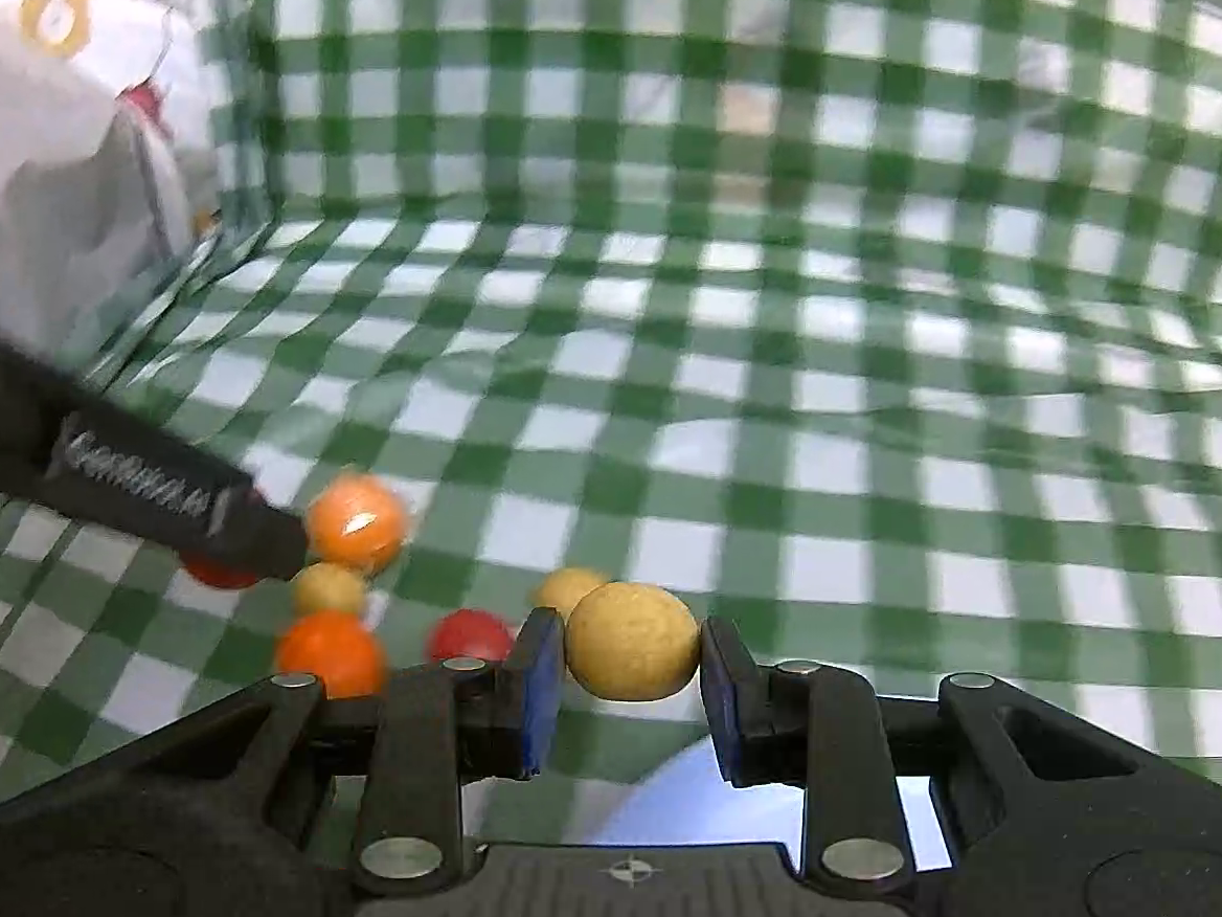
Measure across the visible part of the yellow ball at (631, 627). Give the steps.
True span ≈ 2.1 cm
Opposite edges: (631, 583), (631, 700)
Apparent span = 700 - 583 = 117 px
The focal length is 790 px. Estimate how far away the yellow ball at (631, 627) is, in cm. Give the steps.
Depth = focal length * true span / apparent span = 790 * 2.1 / 117 = 14.2 cm
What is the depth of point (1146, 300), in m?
0.452
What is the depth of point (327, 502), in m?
0.285
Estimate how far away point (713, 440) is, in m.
0.355
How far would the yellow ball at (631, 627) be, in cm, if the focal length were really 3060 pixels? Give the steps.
Depth = focal length * true span / apparent span = 3060 * 2.1 / 117 = 54.9 cm
